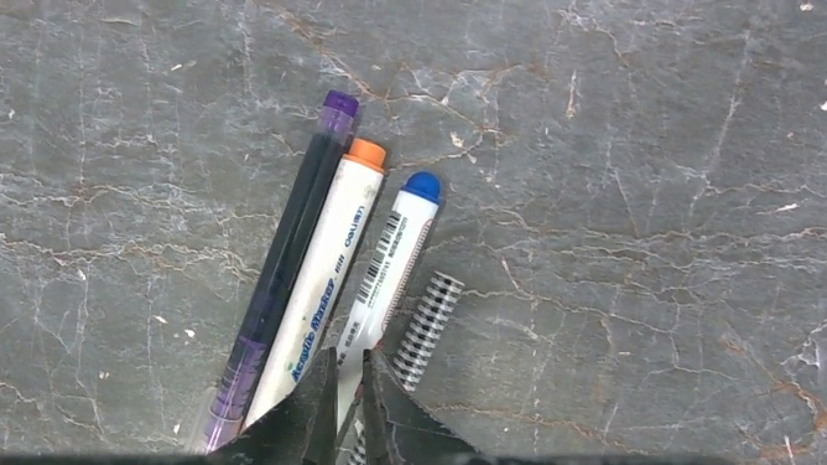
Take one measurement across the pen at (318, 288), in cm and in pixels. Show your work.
Real size ≈ 1.3 cm
Edge pixels: (297, 280), (339, 296)
Size in pixels = √((339 − 297)² + (296 − 280)²) = 45 px
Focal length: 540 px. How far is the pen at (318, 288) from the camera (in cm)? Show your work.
Distance from the camera = focal length × real size ÷ size in pixels = 540 × 1.3 ÷ 45 = 15.6 cm
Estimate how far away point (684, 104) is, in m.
0.145
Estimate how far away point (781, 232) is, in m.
0.147
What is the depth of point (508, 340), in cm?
16.0
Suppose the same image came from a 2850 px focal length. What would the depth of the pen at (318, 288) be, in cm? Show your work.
Distance from the camera = focal length × real size ÷ size in pixels = 2850 × 1.3 ÷ 45 = 82.3 cm
